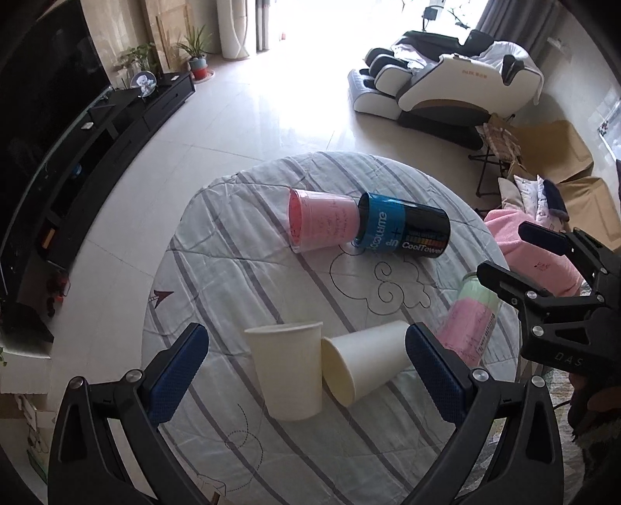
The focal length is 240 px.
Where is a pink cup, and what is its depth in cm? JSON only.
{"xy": [322, 220], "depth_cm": 24.1}
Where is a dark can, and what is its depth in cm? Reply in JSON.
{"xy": [393, 225], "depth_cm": 24.2}
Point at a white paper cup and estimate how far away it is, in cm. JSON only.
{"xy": [285, 351], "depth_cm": 18.4}
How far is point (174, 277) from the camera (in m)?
0.258
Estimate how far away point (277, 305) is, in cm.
25.8
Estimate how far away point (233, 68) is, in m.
1.622
